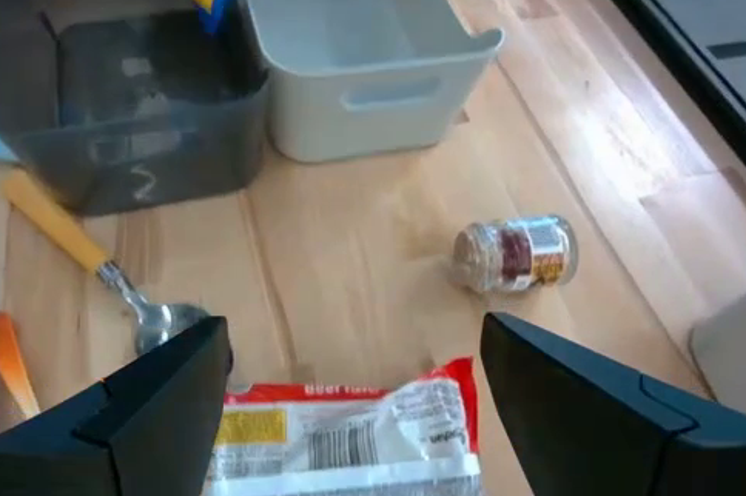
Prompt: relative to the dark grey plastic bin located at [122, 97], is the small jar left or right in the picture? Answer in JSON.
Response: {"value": "right"}

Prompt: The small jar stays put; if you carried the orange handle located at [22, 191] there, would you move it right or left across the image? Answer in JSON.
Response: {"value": "right"}

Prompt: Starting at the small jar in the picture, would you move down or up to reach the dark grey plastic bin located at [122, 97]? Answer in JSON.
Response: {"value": "up"}

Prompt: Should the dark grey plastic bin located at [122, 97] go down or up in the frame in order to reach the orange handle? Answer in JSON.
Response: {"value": "down"}

